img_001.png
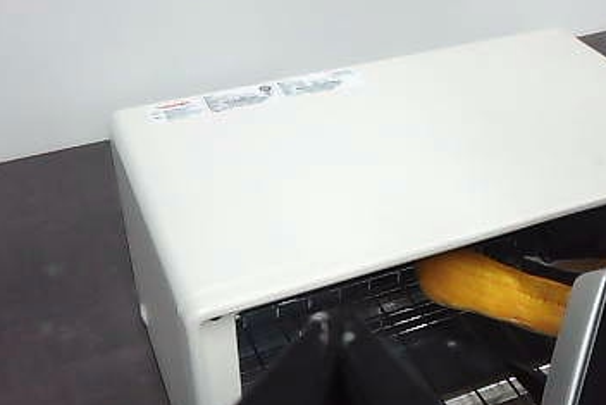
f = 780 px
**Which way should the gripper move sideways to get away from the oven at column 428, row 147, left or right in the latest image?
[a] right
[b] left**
[b]

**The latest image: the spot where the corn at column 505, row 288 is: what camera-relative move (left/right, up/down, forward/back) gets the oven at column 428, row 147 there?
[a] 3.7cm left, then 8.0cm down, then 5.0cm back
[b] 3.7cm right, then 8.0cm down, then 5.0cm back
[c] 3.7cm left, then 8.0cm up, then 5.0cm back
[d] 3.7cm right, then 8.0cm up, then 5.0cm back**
[b]

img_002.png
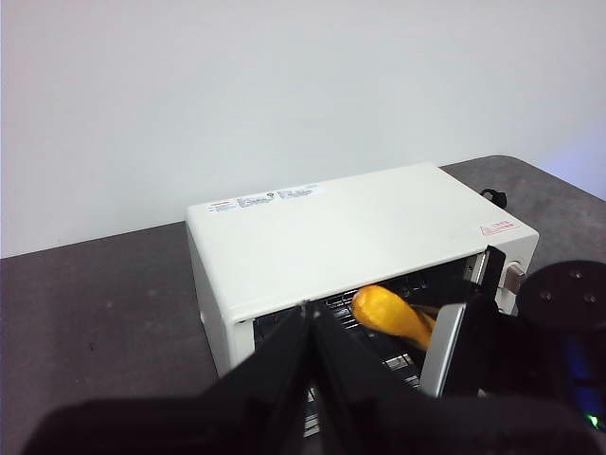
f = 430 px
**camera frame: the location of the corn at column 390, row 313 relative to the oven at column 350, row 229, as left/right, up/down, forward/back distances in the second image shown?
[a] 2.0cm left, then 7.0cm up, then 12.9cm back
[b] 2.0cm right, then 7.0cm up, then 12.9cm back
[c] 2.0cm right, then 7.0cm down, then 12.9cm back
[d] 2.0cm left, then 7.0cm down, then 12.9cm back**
[c]

